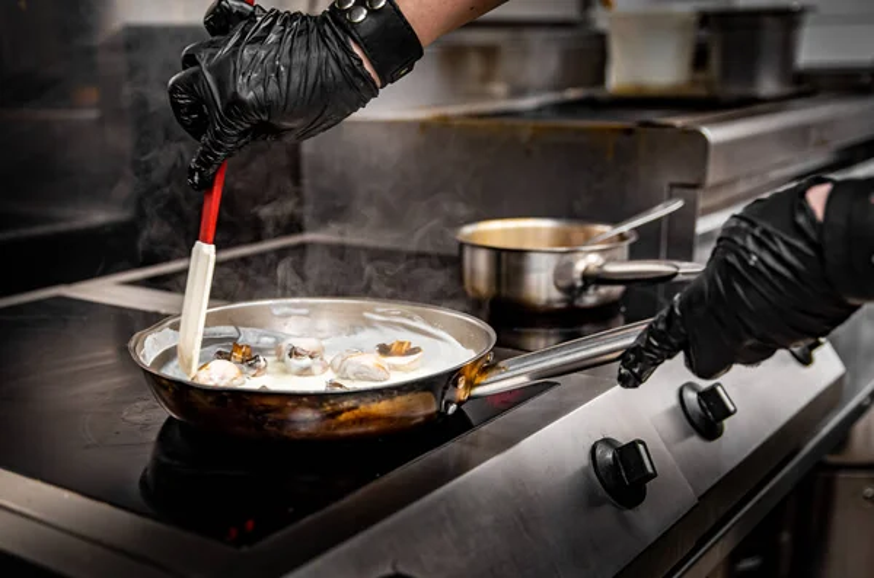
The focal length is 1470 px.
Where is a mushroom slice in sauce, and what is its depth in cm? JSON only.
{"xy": [360, 367], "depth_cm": 113.2}
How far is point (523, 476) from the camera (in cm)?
107.4
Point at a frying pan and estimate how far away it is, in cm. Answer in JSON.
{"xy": [351, 404], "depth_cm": 103.0}
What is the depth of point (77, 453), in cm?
108.1
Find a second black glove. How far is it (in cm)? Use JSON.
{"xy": [753, 291], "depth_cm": 102.5}
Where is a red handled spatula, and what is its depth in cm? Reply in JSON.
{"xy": [200, 281], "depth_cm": 114.5}
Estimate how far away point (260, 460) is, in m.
1.071
